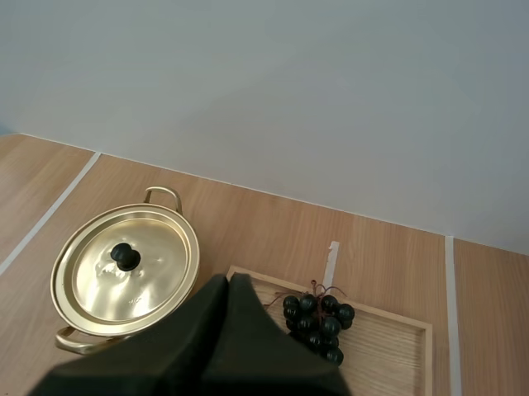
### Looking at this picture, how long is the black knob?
3.3 centimeters.

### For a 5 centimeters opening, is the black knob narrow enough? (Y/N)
Y.

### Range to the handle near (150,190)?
42.9 centimeters.

